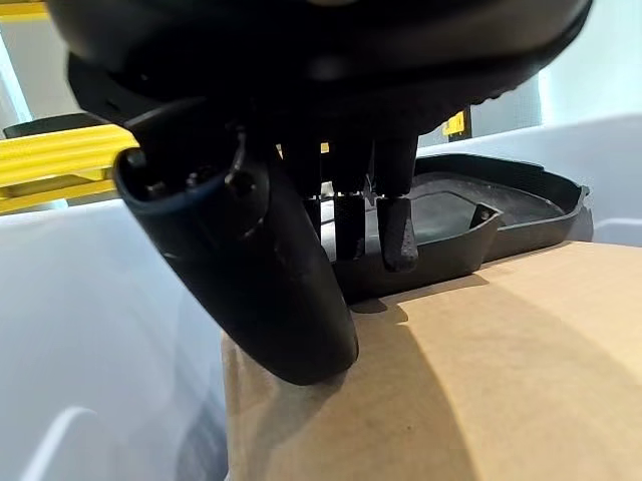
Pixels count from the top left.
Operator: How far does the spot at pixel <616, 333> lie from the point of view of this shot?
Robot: 10.3 centimeters.
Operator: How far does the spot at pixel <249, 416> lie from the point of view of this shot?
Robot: 10.3 centimeters.
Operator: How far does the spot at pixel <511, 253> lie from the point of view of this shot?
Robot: 15.9 centimeters.
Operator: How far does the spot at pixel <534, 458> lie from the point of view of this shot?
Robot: 7.5 centimeters.
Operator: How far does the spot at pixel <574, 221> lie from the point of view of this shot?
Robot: 16.5 centimeters.
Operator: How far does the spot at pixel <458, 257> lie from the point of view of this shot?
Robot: 14.1 centimeters.
